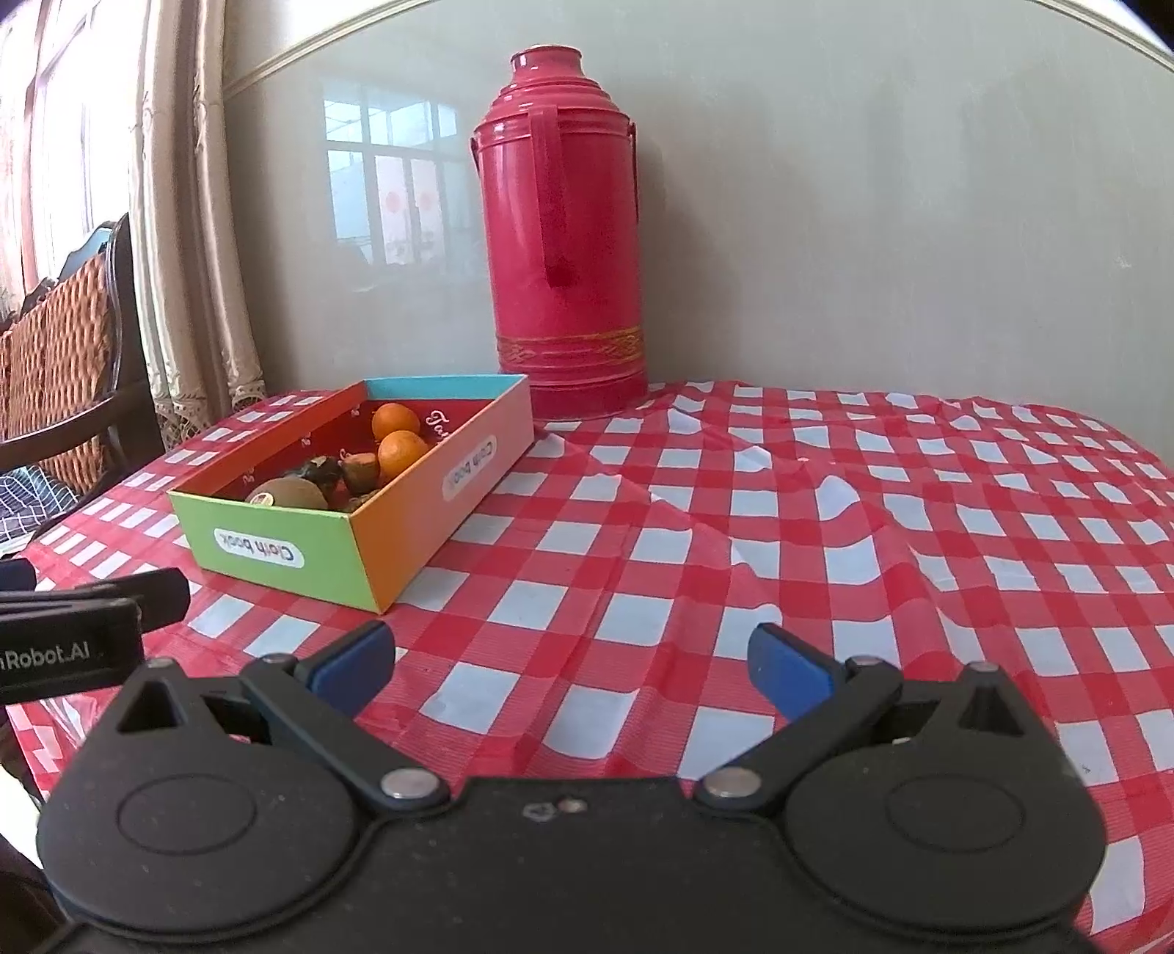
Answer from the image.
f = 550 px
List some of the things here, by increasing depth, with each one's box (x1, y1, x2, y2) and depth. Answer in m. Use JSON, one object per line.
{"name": "brown kiwi fruit", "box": [248, 476, 329, 510], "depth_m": 0.306}
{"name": "colorful cardboard box", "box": [169, 375, 534, 612], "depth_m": 0.346}
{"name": "red thermos flask", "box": [471, 45, 647, 420], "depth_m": 0.360}
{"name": "brown kiwi fruit", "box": [340, 453, 381, 497], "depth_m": 0.372}
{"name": "orange fruit", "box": [378, 430, 429, 481], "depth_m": 0.373}
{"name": "orange fruit", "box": [371, 403, 420, 442], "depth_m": 0.441}
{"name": "beige curtain", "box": [131, 0, 264, 447], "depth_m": 0.676}

